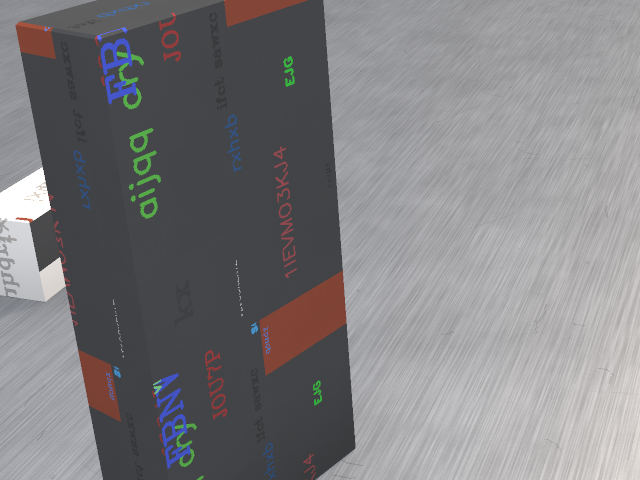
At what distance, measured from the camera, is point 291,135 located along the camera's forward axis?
13.21 inches

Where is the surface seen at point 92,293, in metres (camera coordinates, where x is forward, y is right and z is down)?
(0.318, -0.066, 0.016)

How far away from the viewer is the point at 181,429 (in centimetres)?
32.8

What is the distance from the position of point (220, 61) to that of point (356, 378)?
18.2 cm

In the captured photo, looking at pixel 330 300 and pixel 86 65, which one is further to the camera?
pixel 330 300

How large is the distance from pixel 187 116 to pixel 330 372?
0.12 meters

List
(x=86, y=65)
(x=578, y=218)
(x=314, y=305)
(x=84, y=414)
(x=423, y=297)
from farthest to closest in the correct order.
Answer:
(x=578, y=218) → (x=423, y=297) → (x=84, y=414) → (x=314, y=305) → (x=86, y=65)

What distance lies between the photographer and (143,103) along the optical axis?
0.29 metres

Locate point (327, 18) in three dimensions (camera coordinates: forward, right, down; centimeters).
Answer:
(100.3, 0.7, -20.3)

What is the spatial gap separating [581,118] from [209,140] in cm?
45.0

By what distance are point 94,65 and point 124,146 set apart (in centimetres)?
2.3

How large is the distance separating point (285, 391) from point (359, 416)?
0.07 meters

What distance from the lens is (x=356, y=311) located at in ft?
1.63

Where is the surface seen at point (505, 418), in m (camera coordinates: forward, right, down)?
(0.414, 0.070, 0.067)

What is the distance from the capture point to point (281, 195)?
33.8cm

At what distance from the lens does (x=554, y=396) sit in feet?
1.39

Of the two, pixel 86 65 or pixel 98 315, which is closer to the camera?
pixel 86 65

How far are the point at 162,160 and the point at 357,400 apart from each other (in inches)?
6.66

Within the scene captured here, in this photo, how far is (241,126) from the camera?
31.8 cm

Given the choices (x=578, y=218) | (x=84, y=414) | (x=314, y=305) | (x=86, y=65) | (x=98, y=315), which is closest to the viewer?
(x=86, y=65)

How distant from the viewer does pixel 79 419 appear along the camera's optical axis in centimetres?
43.4

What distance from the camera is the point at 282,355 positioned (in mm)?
357

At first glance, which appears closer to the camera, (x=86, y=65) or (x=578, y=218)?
(x=86, y=65)
